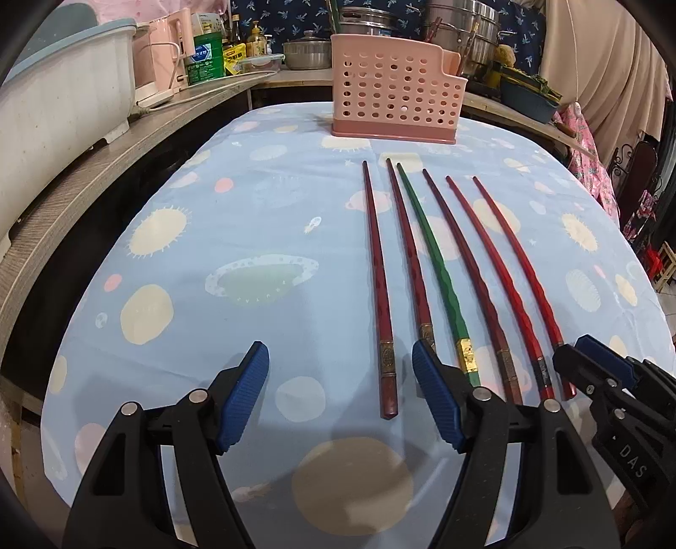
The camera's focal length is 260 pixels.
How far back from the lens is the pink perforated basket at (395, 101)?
27.8 centimetres.
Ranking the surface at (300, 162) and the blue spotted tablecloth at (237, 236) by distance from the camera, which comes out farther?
The surface at (300, 162).
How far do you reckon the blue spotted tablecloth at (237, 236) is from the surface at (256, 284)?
5.3 centimetres.
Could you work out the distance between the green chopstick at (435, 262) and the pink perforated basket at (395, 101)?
24.2 centimetres.
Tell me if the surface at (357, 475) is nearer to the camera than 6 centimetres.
No.
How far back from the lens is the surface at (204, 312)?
14.4 centimetres.
